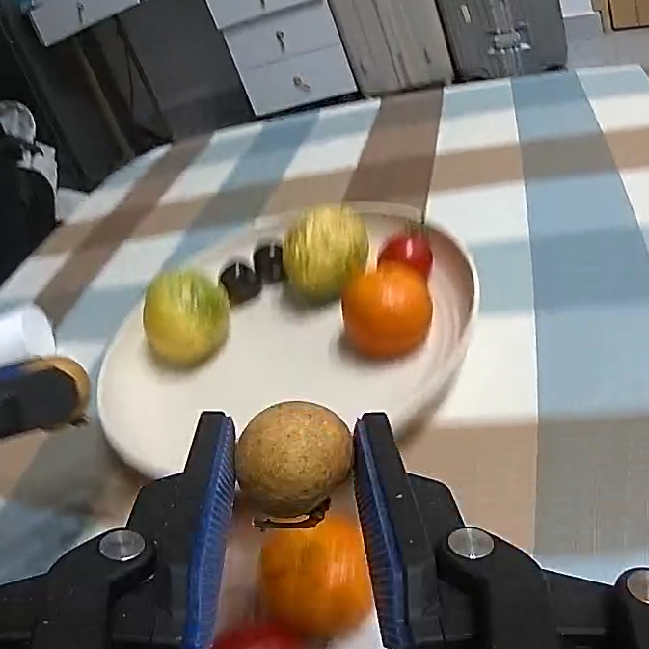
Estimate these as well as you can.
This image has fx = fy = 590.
Look at the orange located at 389,307: is the plate located at 287,351 to its left or its right in the photo?
[A] left
[B] right
Answer: [A]
Estimate the width of the orange located at 389,307: is it above 0.02 m?
[A] No
[B] Yes
Answer: [B]
Starting at the wrinkled yellow fruit located at 330,242 in the picture, would you move down or up to reach the plate located at 287,351?
[A] up
[B] down
Answer: [B]
